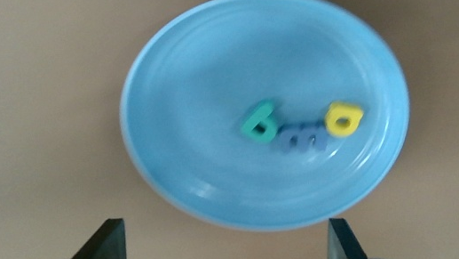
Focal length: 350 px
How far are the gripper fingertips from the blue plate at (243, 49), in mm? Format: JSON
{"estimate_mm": 115}
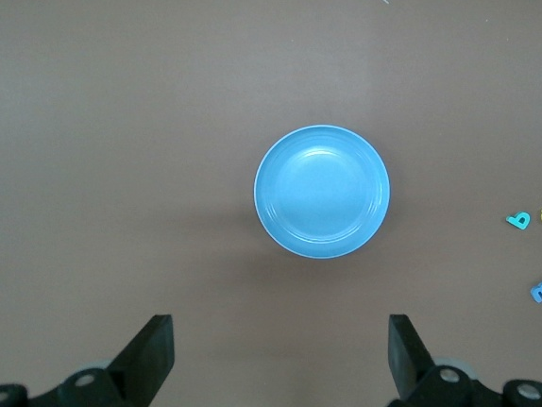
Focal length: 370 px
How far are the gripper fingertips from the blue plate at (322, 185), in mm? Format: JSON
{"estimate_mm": 392}
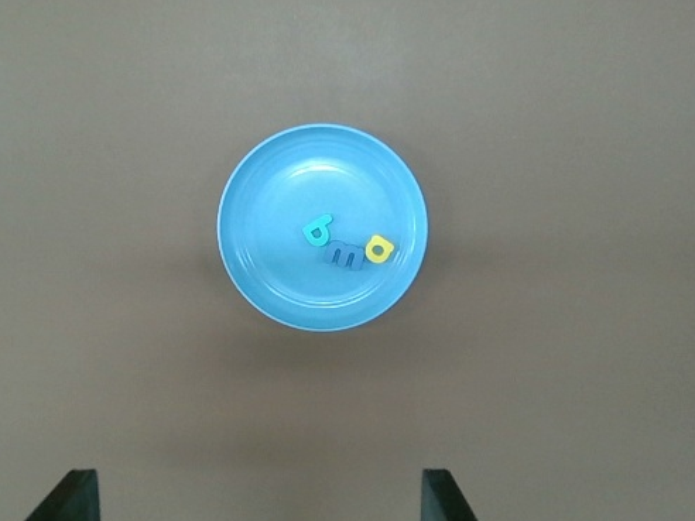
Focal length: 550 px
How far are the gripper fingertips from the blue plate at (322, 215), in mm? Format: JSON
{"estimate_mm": 382}
